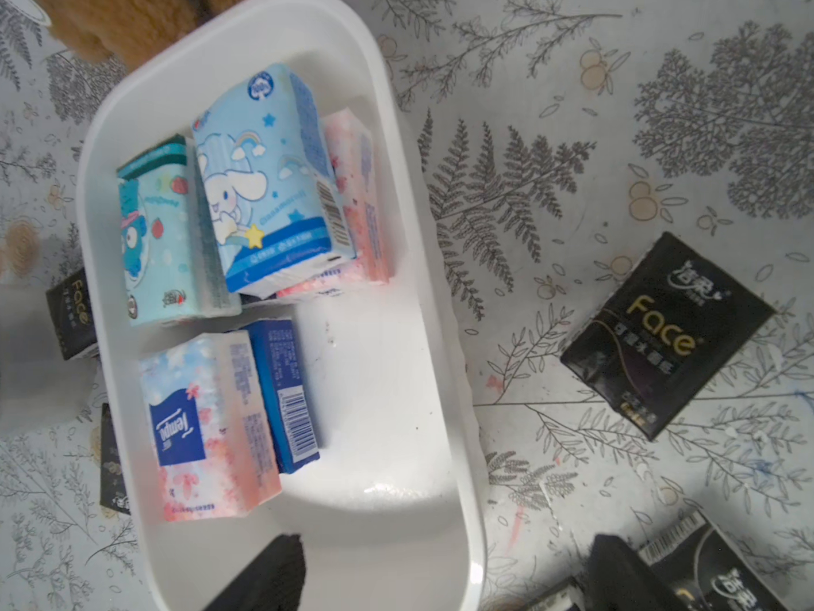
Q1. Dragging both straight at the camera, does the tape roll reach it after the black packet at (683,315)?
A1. yes

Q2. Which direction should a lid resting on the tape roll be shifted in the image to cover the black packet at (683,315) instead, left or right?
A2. right

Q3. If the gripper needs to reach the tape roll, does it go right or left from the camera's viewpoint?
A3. left

